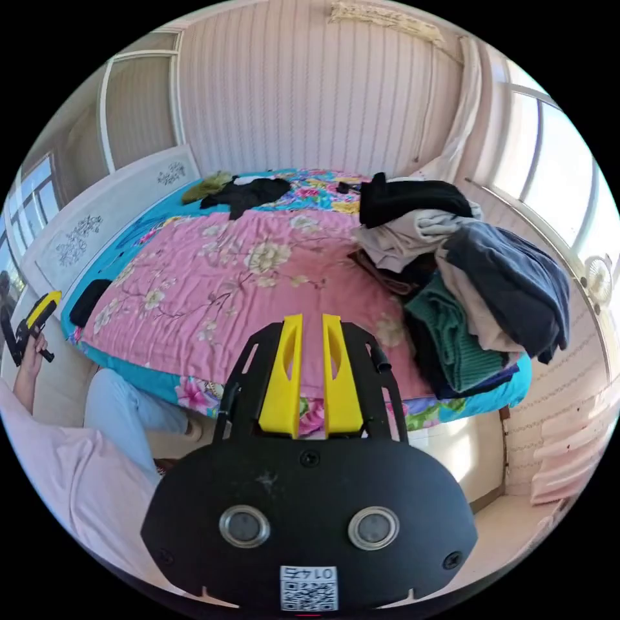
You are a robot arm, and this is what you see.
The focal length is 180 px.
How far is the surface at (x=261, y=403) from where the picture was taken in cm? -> Approx. 6.6 centimetres
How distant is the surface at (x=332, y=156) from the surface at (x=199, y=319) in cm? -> Approx. 190.0 centimetres
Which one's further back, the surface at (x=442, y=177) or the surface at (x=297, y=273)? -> The surface at (x=442, y=177)
